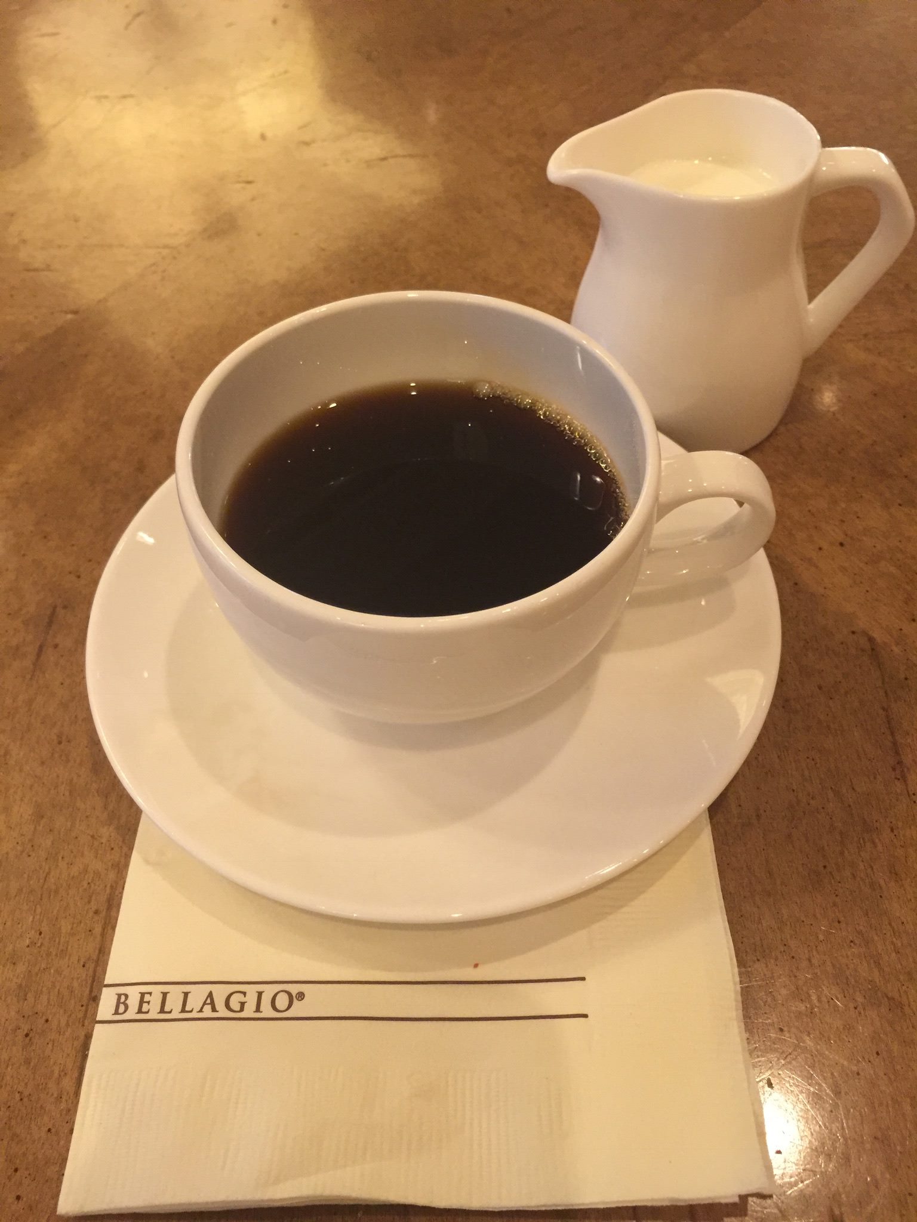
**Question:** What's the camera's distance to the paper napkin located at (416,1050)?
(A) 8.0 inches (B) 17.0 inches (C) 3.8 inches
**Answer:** (A) 8.0 inches

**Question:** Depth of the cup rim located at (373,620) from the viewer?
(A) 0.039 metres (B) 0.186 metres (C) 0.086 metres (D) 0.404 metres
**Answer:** (B) 0.186 metres

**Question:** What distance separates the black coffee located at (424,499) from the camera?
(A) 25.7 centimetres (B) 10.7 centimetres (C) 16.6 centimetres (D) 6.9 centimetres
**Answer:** (A) 25.7 centimetres

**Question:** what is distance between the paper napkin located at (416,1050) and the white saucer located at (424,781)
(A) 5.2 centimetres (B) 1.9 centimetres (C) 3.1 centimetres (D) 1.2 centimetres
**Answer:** (A) 5.2 centimetres

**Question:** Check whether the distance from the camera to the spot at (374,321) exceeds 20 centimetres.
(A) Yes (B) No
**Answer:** (A) Yes

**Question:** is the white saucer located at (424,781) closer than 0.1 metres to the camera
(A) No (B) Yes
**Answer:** (A) No

